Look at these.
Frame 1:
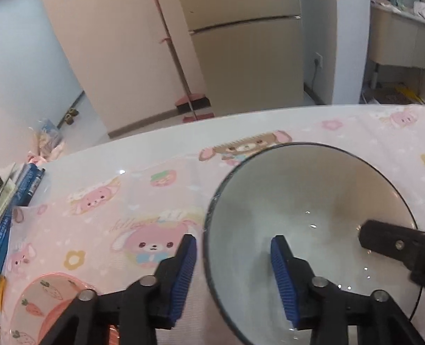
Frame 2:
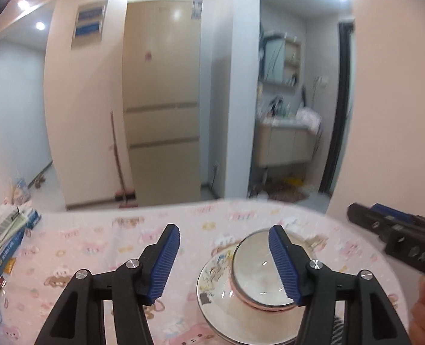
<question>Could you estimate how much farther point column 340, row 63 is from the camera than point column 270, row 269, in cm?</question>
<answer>113.2 centimetres</answer>
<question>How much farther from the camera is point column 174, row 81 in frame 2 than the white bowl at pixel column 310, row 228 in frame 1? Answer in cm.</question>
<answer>95.6 centimetres</answer>
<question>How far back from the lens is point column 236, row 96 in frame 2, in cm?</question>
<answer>133.8 centimetres</answer>
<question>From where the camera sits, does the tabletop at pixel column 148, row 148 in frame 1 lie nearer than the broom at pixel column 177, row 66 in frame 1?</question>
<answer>Yes</answer>
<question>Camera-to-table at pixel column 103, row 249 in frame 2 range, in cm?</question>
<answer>35.9 centimetres</answer>
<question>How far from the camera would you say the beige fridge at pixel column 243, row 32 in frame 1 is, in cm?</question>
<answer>80.4 centimetres</answer>
